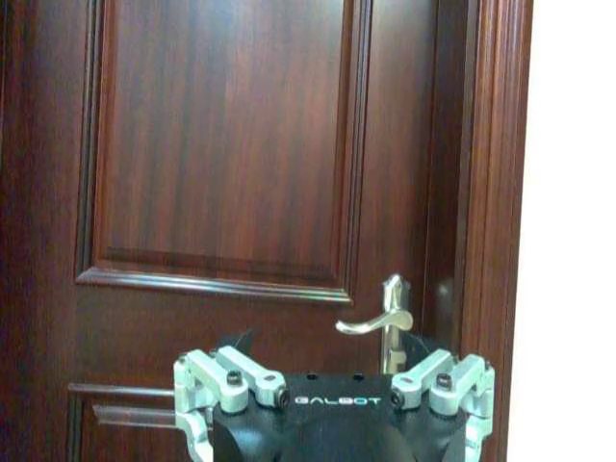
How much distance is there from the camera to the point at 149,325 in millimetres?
492

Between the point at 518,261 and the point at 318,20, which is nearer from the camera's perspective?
the point at 518,261

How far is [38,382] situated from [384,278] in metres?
0.56

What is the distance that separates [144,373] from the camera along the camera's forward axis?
1.613 ft

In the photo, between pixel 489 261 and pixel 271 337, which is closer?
pixel 489 261

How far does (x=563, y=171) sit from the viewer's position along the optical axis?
448mm

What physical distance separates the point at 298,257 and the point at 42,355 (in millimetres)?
417

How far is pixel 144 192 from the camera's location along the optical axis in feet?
1.65

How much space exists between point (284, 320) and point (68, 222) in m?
0.36

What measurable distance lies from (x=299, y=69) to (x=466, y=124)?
261 millimetres

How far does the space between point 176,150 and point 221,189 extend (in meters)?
0.09

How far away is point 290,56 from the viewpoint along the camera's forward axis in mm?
511

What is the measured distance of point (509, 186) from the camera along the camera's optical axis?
0.41m

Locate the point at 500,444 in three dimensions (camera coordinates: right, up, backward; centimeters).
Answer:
(24.3, -20.5, -40.0)

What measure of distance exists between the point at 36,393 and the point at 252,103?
1.581 ft

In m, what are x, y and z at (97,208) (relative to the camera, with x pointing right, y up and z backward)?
(-0.342, 0.027, -0.498)

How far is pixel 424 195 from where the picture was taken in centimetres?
51.1

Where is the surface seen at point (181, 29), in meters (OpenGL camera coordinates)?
(-0.211, 0.245, -0.506)

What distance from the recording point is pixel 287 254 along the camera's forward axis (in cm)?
51.0

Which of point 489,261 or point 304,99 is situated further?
point 304,99

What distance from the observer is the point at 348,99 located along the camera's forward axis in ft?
1.68
